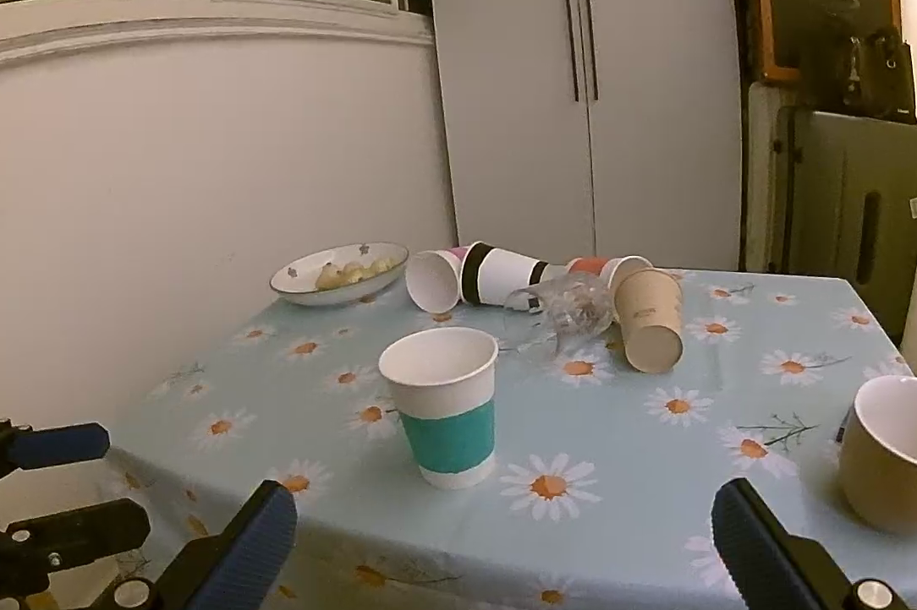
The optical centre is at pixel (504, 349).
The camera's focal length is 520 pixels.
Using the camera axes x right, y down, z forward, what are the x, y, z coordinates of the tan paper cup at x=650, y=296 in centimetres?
[13.4, -4.4, 45.3]
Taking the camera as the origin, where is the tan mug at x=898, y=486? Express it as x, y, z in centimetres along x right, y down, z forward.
[21.9, 7.8, 21.6]
